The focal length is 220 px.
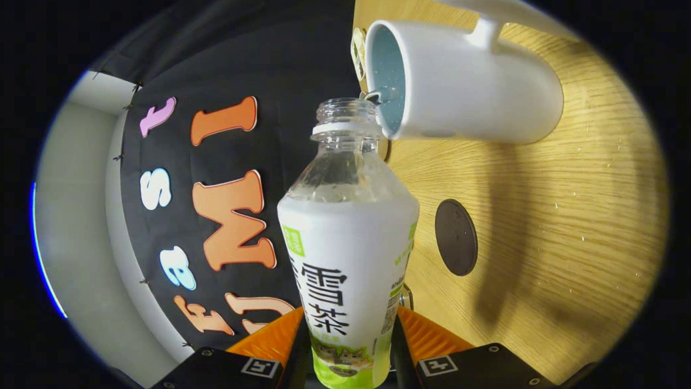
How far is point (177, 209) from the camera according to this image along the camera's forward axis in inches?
26.94

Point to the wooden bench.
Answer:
(552, 234)

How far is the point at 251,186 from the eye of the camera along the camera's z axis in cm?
66.3

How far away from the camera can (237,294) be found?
0.680 meters

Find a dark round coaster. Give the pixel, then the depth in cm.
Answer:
[457,237], 27.7 cm

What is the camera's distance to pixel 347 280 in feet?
0.260

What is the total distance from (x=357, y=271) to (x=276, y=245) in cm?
64.9

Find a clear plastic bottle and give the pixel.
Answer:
[349, 254]

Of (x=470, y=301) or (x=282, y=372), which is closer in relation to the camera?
(x=282, y=372)

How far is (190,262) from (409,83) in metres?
0.969

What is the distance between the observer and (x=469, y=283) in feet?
0.809

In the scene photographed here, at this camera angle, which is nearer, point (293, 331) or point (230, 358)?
point (230, 358)

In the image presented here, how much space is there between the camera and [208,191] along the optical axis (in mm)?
667

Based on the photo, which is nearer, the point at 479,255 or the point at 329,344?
the point at 329,344

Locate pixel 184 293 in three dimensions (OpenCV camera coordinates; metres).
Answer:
(-0.762, 0.499, 0.706)

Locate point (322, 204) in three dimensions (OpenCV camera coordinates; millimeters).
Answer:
(-8, 4, 77)

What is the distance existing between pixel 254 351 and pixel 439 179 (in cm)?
31.9

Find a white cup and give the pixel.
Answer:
[472, 89]

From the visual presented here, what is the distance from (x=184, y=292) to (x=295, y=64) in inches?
47.16

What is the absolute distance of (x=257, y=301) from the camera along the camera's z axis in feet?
2.220

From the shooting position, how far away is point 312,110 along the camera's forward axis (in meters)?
0.660
